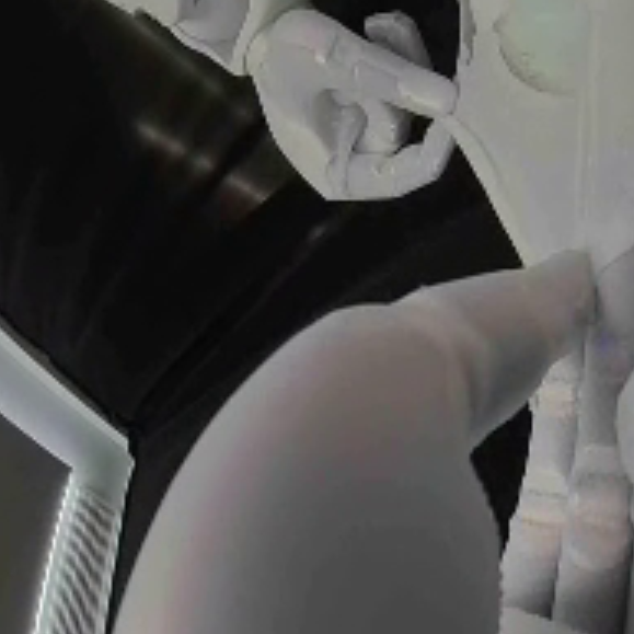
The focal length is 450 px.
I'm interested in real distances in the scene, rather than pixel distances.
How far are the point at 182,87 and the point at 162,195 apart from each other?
23.5 centimetres

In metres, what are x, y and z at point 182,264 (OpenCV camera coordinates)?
(-0.382, -0.122, 1.283)

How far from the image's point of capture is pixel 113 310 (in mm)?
1340

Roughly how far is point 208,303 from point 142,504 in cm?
52.9

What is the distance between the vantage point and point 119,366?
1440 millimetres

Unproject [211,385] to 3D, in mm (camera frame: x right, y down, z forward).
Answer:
(-313, 154, 1335)

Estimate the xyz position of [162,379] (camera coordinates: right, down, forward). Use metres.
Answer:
(-0.512, 0.148, 1.472)

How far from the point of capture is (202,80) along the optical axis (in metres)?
1.047

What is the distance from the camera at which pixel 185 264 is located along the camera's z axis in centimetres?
128.8

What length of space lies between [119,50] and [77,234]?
0.416m

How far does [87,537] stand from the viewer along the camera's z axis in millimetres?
1275

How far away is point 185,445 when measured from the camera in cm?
130.2

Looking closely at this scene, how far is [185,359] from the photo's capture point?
1.427 metres

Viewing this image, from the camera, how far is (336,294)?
3.714 feet

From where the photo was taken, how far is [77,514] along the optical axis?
127.9 cm

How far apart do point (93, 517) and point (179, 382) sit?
43.5cm

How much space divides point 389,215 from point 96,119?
2.503 feet

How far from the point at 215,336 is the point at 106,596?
714 millimetres
